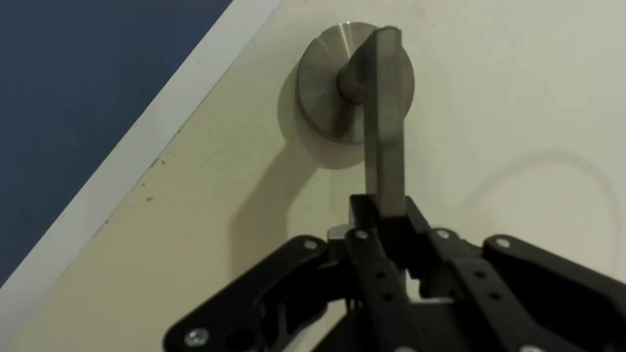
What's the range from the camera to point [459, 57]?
32.6 cm
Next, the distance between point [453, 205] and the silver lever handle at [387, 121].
20.3 cm
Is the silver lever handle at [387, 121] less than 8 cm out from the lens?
No
